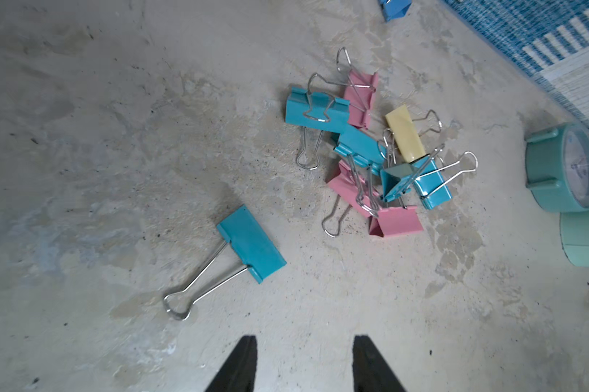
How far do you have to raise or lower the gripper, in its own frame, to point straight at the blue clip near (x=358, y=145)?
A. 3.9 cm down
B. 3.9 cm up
B. 3.9 cm up
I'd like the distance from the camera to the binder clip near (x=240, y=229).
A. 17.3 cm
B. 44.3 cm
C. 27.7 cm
A. 17.3 cm
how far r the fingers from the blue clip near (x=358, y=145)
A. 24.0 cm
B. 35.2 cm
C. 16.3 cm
C. 16.3 cm
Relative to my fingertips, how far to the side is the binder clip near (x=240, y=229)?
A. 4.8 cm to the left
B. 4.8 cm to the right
A. 4.8 cm to the left
